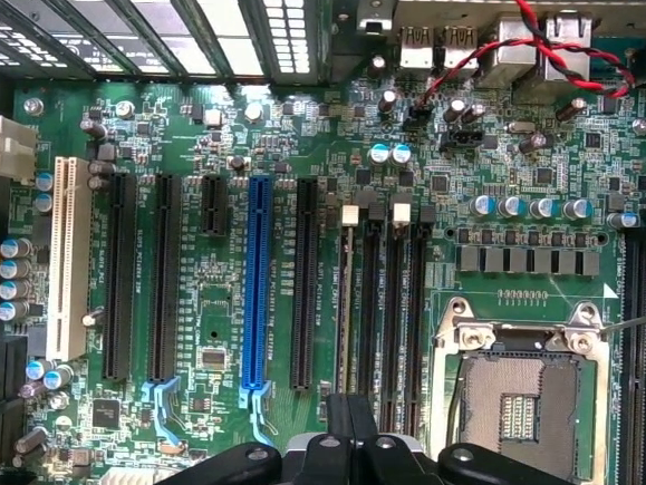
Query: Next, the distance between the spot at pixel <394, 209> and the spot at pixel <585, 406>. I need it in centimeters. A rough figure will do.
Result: about 12 cm
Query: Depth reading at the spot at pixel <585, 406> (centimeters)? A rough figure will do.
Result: about 19 cm
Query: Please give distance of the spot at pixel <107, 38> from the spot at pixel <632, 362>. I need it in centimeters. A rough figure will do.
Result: about 25 cm
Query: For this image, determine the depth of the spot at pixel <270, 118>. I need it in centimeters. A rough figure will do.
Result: about 20 cm
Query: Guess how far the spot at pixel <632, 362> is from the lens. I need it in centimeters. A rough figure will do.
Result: about 19 cm
